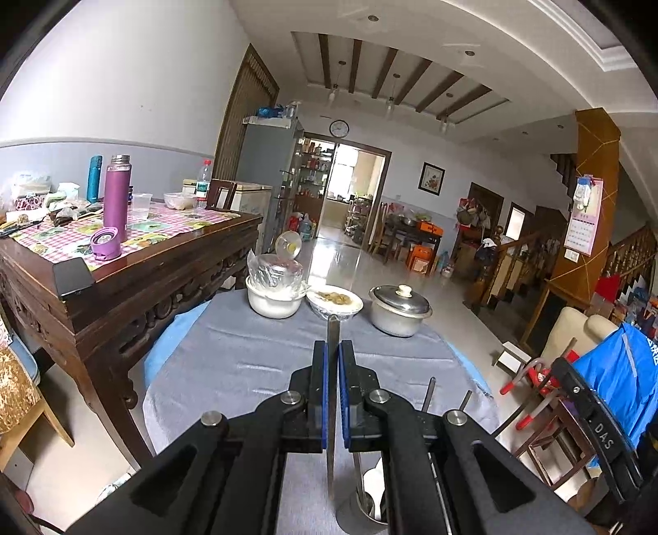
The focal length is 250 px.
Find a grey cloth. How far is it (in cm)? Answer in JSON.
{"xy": [236, 357], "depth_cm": 51.7}
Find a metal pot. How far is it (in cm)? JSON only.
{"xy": [398, 311], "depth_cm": 73.9}
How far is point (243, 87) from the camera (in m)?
2.199
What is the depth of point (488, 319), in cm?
265.6
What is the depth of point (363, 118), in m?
4.099
